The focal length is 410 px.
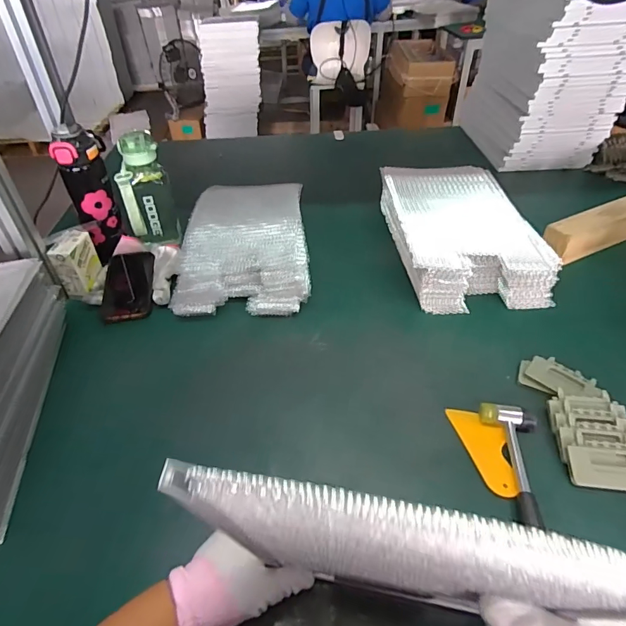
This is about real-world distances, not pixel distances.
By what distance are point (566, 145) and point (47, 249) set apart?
1118 mm

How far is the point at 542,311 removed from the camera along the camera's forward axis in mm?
692

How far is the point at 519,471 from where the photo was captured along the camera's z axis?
504 mm

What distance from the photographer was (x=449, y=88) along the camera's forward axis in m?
2.177

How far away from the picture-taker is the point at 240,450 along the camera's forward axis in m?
0.534

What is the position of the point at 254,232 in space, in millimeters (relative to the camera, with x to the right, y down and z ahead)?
(-104, -142, 698)

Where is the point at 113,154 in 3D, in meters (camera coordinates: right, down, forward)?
(-0.358, -0.285, 0.686)

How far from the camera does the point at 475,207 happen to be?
78.0 cm

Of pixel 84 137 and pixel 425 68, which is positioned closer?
pixel 84 137

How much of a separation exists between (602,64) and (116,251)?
3.528ft

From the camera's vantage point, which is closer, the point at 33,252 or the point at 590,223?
the point at 33,252

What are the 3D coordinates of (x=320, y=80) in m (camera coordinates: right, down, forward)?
(0.039, -1.338, 2.255)

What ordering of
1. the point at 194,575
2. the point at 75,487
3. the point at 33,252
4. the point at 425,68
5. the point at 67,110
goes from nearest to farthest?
1. the point at 194,575
2. the point at 75,487
3. the point at 33,252
4. the point at 67,110
5. the point at 425,68

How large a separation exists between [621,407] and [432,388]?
21.3cm

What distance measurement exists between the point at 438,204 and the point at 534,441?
0.433m

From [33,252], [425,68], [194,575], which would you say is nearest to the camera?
[194,575]

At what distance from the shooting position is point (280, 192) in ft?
2.639

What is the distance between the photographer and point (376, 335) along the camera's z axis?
647mm

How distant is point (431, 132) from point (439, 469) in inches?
39.96

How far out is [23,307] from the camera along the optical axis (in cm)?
52.2

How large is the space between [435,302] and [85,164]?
0.629 metres

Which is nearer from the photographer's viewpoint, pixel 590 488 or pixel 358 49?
pixel 590 488

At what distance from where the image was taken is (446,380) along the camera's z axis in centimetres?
59.6
